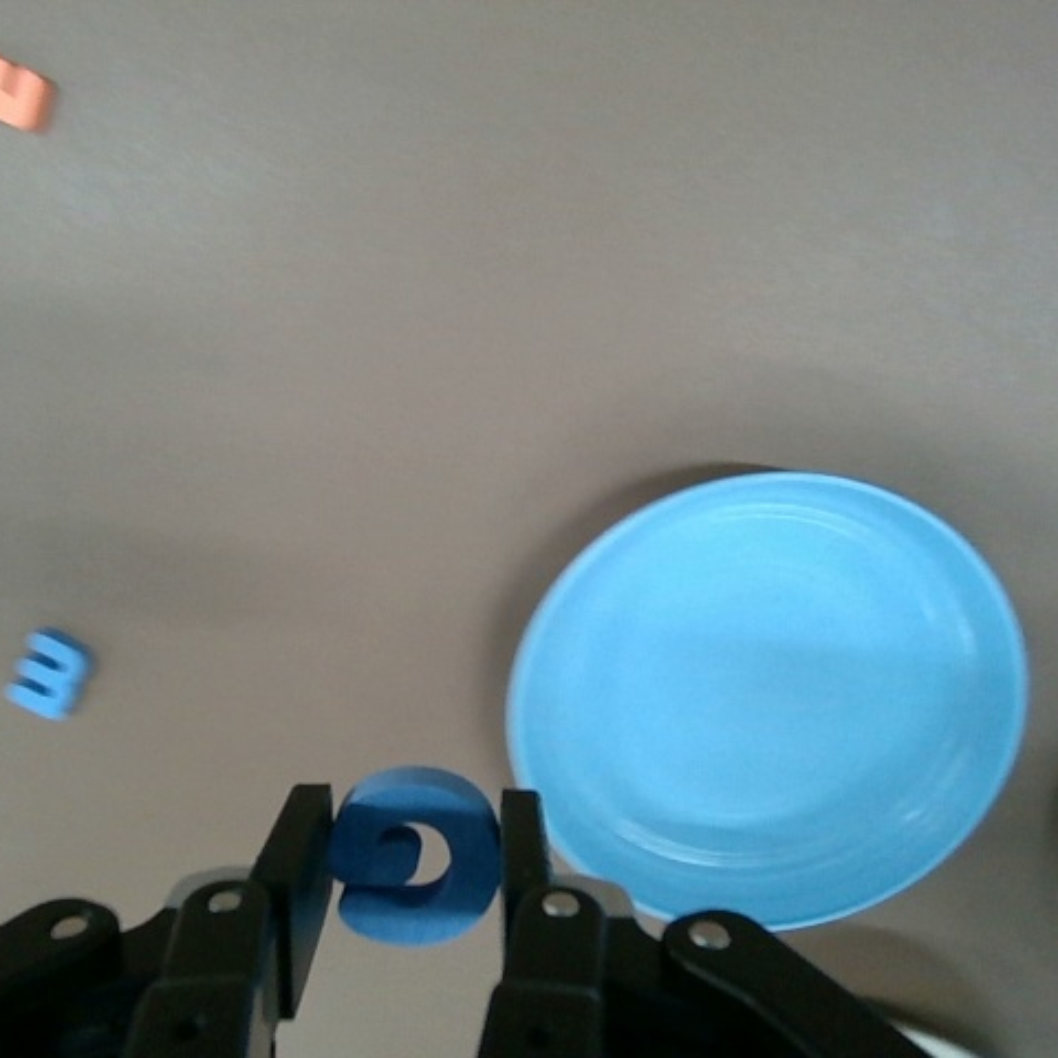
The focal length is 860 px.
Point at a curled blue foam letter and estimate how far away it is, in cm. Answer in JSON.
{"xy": [375, 847], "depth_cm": 15.3}
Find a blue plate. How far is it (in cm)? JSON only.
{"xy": [772, 682], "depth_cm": 35.0}
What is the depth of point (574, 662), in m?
0.348
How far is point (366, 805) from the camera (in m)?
0.152
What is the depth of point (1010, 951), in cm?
38.3
